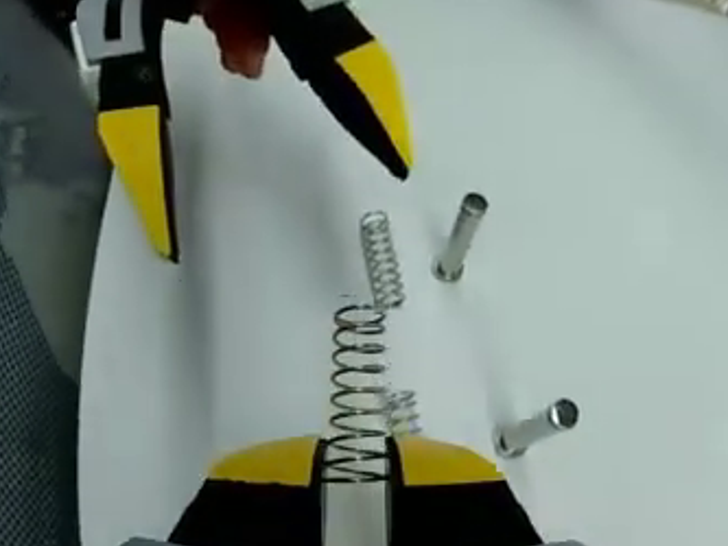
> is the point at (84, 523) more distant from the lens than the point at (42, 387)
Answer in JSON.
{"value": false}
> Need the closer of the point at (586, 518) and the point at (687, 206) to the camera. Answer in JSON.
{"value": "point at (586, 518)"}
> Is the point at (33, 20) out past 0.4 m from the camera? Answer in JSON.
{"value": false}
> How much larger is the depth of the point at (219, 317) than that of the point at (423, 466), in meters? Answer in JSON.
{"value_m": 0.128}
